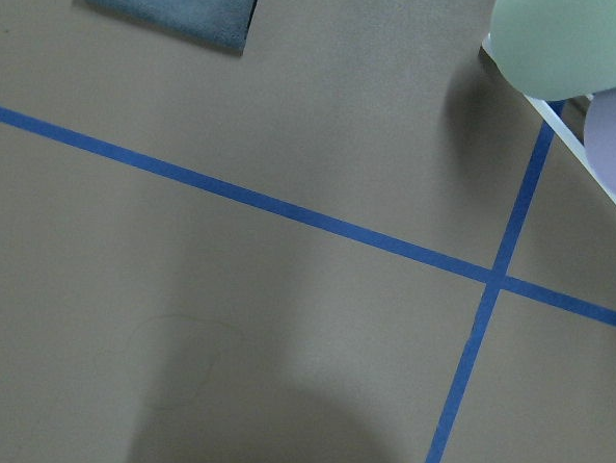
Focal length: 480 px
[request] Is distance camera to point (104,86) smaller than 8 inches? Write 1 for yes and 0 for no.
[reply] 0
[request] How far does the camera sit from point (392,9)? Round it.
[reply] 13 inches
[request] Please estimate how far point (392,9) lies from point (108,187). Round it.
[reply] 9 inches
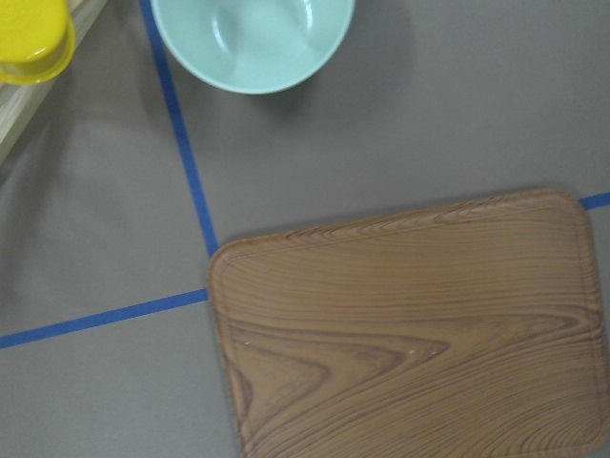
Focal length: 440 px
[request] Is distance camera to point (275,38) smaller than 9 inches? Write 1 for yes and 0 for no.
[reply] 0
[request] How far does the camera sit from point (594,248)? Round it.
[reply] 14 inches
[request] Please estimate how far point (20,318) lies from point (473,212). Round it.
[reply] 15 inches
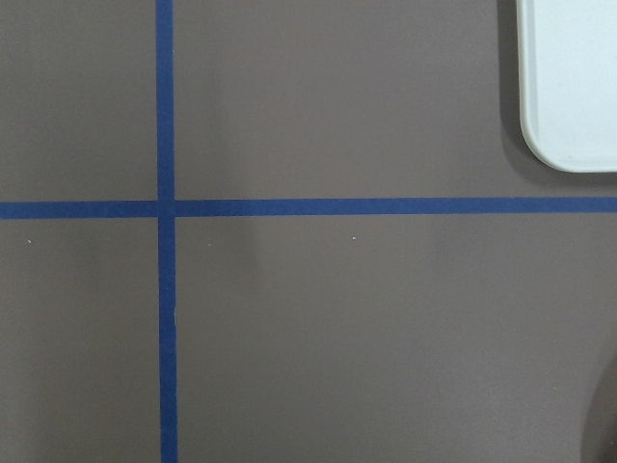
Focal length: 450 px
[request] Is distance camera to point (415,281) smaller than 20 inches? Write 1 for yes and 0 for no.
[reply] 1
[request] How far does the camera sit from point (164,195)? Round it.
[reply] 11 inches
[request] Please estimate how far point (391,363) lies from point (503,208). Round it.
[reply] 5 inches
